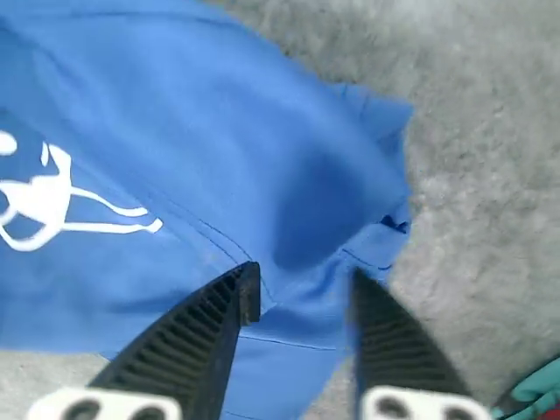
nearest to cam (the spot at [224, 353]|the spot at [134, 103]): spot at [224, 353]
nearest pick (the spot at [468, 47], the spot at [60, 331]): spot at [468, 47]
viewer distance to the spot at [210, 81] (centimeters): 14.0
